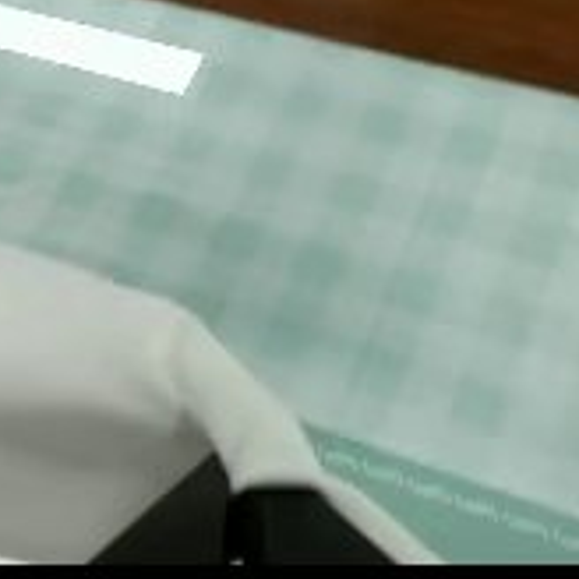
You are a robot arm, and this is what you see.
The spot at (291, 142) lies at roughly 28.8 in from the camera.
In this image, the spot at (443, 139) is behind the spot at (471, 531) by roughly 5.5 in.
From where the picture was taken, the spot at (397, 386) is about 25.1 in away.
Measured point to point, the spot at (471, 531) and the spot at (291, 142) are 14.2 in apart.
